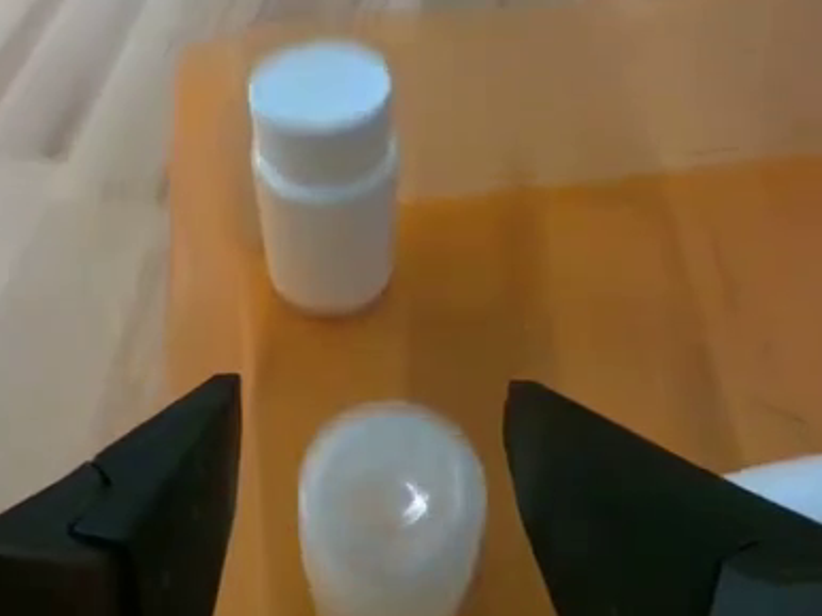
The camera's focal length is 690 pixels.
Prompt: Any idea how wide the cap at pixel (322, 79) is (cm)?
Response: Approx. 3.3 cm.

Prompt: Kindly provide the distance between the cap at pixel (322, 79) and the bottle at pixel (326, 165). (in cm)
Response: Approx. 2.2 cm.

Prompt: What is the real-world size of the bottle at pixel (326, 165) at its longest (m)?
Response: Approx. 0.078 m.

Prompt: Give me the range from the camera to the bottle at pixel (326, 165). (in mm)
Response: Approx. 169 mm.

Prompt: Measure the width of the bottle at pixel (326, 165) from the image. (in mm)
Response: Approx. 38 mm.

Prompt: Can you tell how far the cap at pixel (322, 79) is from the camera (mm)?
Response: Approx. 173 mm.

